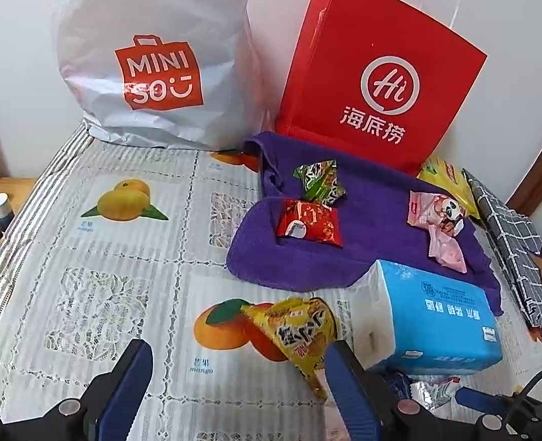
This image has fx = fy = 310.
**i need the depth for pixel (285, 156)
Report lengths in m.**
0.414 m

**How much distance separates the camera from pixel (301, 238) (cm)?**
31.8 cm

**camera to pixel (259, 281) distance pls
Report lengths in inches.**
10.5 in

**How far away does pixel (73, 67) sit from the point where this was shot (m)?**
0.281 m

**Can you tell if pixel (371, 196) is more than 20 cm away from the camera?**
yes

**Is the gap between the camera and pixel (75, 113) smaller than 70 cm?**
yes

